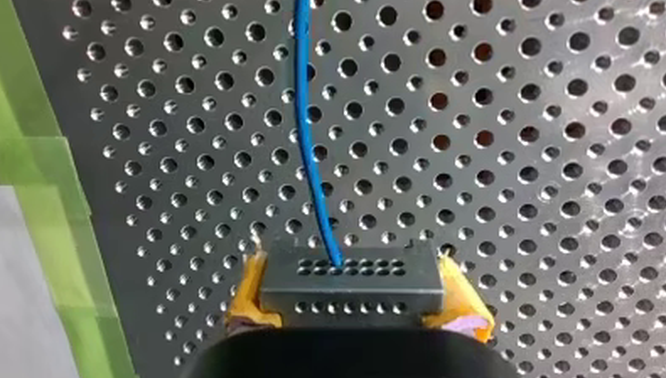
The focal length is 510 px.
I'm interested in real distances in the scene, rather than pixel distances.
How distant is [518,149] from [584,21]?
6.1 cm

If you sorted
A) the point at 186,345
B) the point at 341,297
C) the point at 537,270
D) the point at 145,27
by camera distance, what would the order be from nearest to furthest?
the point at 341,297 < the point at 145,27 < the point at 537,270 < the point at 186,345

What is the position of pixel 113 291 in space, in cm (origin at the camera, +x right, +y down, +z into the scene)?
(-13.1, 6.1, 30.8)

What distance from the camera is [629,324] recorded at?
0.885ft

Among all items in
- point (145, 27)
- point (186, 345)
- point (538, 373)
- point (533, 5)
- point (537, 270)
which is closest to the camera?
point (533, 5)

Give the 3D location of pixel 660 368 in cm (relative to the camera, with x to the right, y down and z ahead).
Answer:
(18.3, 10.1, 27.9)

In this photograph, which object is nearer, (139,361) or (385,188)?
(385,188)

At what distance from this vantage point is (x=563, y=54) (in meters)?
0.221

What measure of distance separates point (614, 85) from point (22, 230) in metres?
0.321

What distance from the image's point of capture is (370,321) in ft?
0.358

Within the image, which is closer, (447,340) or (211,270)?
(447,340)

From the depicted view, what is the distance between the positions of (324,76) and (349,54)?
0.016 m

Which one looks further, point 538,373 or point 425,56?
point 538,373

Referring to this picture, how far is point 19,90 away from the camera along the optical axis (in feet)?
0.862

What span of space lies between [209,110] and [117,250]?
106 mm

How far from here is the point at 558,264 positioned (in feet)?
0.857

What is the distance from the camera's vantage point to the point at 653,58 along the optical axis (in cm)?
21.9

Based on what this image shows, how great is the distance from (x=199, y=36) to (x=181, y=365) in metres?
0.205

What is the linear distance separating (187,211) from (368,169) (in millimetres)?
102

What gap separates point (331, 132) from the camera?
0.251 m

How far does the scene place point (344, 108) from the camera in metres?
0.244

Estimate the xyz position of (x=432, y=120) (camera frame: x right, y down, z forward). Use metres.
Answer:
(0.047, -0.032, 0.240)

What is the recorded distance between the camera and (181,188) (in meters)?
0.273
